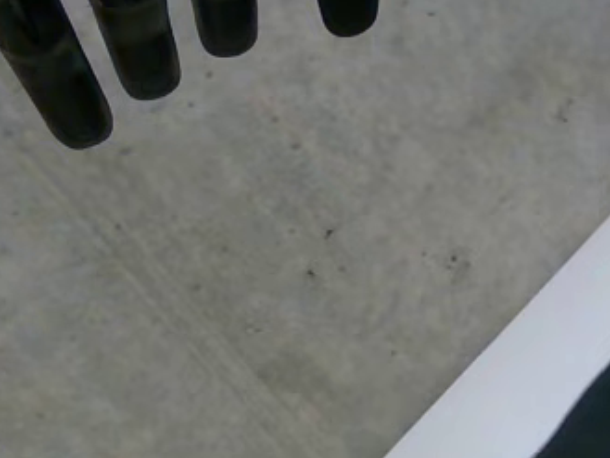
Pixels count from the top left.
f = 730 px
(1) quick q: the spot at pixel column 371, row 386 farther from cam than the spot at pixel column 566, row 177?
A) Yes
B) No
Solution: B
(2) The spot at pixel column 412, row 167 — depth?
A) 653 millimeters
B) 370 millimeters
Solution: A
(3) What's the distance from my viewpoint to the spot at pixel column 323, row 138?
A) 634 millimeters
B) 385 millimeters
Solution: A
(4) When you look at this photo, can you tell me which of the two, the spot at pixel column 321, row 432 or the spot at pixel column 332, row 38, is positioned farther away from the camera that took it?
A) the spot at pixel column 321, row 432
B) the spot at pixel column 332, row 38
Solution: B
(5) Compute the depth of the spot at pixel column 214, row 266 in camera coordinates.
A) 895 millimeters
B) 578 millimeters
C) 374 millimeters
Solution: B
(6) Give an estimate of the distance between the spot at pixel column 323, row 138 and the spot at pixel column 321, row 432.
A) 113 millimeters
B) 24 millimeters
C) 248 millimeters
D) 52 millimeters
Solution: C
